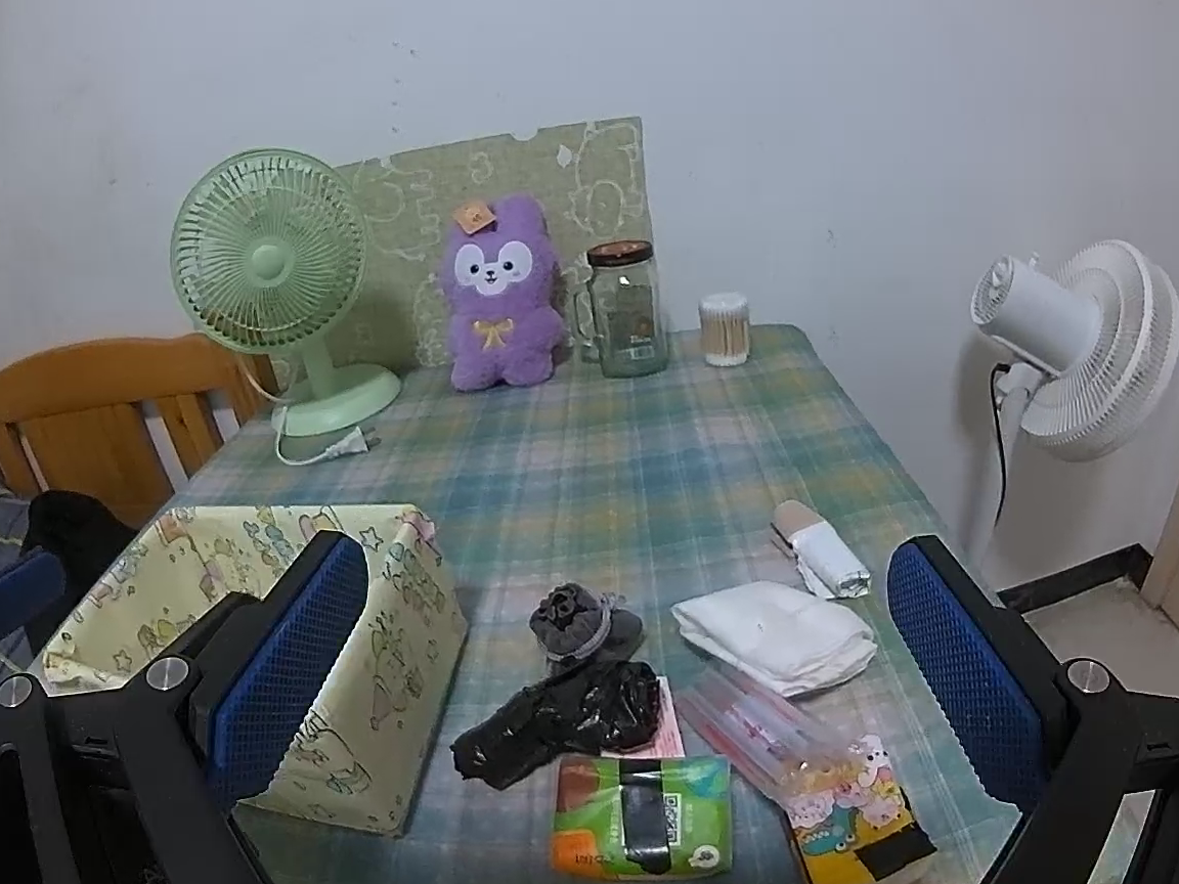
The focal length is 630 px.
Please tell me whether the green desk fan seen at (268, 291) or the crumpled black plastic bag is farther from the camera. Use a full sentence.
Given the green desk fan seen at (268, 291) and the crumpled black plastic bag, the farther one from the lens is the green desk fan.
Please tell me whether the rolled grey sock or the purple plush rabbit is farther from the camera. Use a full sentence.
Given the rolled grey sock and the purple plush rabbit, the farther one from the lens is the purple plush rabbit.
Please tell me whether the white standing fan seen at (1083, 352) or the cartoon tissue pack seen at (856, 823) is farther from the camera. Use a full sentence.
Given the white standing fan seen at (1083, 352) and the cartoon tissue pack seen at (856, 823), the farther one from the lens is the white standing fan.
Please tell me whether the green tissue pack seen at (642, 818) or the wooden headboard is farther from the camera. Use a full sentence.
Given the green tissue pack seen at (642, 818) and the wooden headboard, the farther one from the lens is the wooden headboard.
